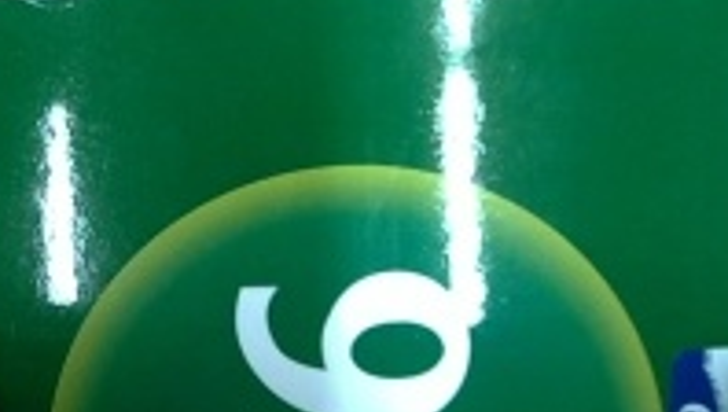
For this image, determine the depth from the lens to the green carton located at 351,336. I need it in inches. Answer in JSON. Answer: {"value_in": 2.9}
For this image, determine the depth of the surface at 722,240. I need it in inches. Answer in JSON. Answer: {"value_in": 3.1}
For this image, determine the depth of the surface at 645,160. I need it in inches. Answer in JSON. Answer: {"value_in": 3.0}
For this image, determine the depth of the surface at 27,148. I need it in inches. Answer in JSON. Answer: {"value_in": 2.7}
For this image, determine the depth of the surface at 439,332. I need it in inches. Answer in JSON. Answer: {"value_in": 2.9}
